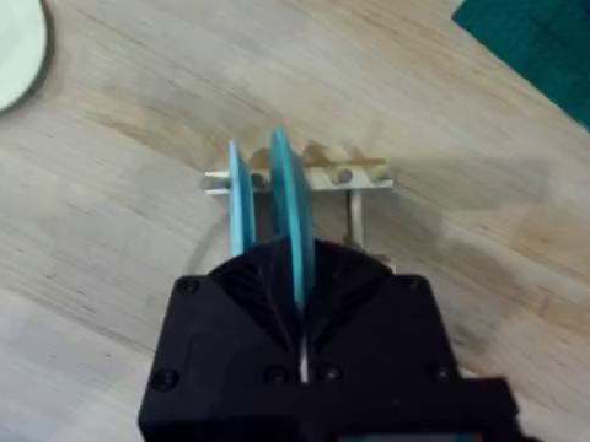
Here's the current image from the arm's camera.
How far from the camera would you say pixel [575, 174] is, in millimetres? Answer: 312 mm
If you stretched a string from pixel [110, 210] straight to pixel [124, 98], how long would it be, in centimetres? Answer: 7.9 cm
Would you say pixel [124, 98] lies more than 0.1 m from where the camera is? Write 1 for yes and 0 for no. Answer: 1
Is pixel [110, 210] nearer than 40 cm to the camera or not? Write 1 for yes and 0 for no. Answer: 1
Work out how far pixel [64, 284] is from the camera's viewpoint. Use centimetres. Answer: 32.2 cm
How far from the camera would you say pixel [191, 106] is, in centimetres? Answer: 31.2 cm
